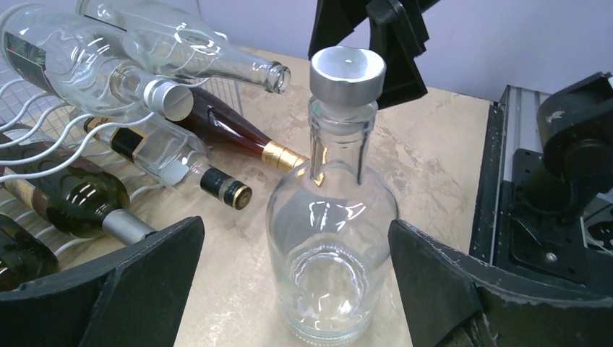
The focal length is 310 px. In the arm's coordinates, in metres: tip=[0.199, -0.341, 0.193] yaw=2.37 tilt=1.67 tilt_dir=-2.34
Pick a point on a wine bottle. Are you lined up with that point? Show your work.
Wine bottle: at (28, 260)
Where the gripper would land, going straight down: below the picture
Offset right in the picture ≈ -0.238 m
Offset up in the picture ≈ 0.052 m
Picture right, in the arm's axes = (cos(yaw), sin(yaw)) = (cos(2.37), sin(2.37)) = (-0.717, 0.697)
Picture up, in the arm's axes = (-sin(yaw), cos(yaw)) = (-0.697, -0.717)
Move = offset right × picture right + offset up × picture up = -0.238 × (-0.717, 0.697) + 0.052 × (-0.697, -0.717) = (0.134, -0.203) m
New position = tip + move = (0.199, -0.341) + (0.134, -0.203) = (0.333, -0.544) m
Length of the move = √(0.134² + (-0.203)²) = 0.243 m
Lined up (within 0.02 m)? 0.243 ≥ 0.02, so no
